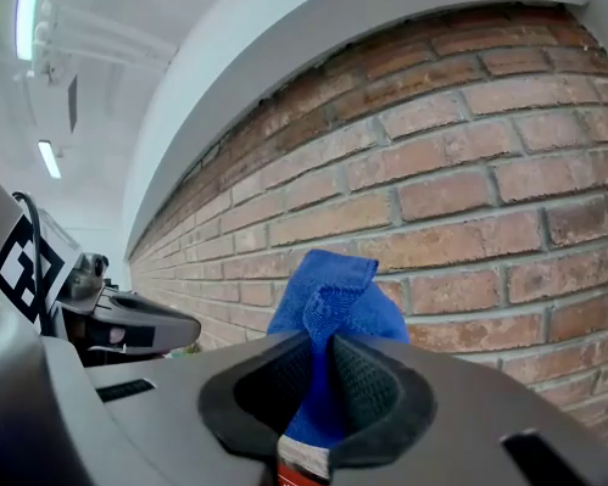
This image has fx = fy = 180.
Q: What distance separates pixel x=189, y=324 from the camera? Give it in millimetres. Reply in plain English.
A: The range from the camera to pixel x=189, y=324 is 170 millimetres.
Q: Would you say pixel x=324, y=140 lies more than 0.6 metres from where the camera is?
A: nope
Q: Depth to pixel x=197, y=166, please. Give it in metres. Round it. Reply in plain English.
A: In camera coordinates, pixel x=197, y=166 has a depth of 0.60 metres.
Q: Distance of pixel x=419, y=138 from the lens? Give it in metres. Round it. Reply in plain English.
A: Looking through the camera, pixel x=419, y=138 is about 0.20 metres away.
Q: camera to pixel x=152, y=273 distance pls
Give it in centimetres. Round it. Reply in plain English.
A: The camera is separated from pixel x=152, y=273 by 115 centimetres.
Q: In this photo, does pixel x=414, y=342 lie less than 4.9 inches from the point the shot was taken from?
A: nope
